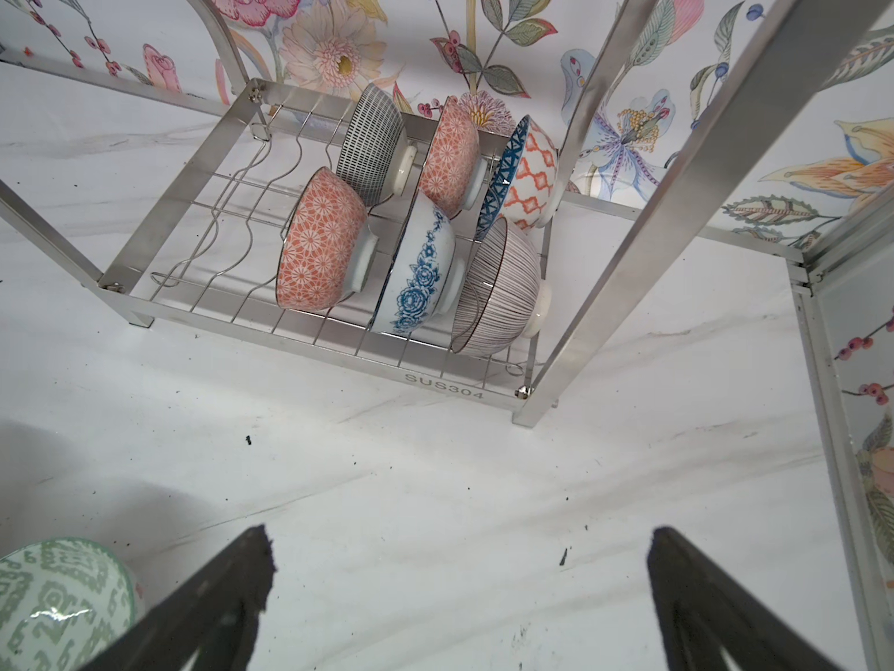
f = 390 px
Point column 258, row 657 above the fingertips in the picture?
no
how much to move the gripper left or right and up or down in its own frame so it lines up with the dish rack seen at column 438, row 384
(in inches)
left by 0.4 and down by 3.6
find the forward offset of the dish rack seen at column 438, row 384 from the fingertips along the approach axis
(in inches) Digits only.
7.8
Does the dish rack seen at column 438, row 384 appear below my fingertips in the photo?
no
